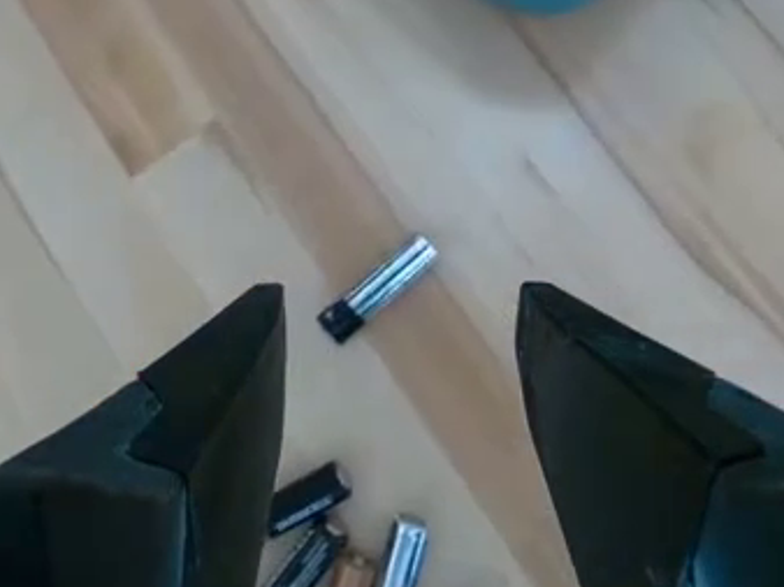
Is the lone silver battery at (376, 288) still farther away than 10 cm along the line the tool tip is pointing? yes
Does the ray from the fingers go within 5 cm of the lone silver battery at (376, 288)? no
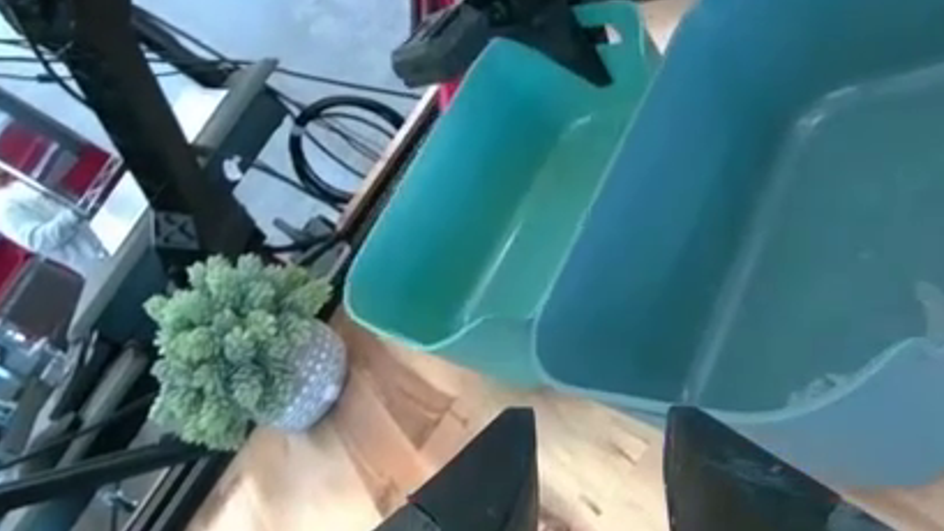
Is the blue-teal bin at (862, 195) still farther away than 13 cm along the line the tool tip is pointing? yes
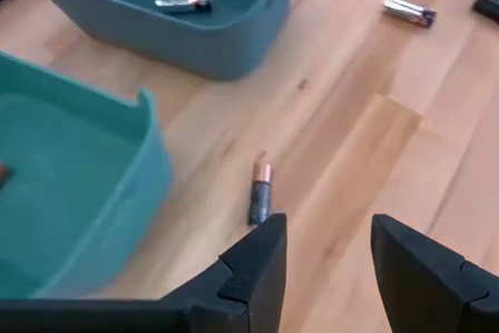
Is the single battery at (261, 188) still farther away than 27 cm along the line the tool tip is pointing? no
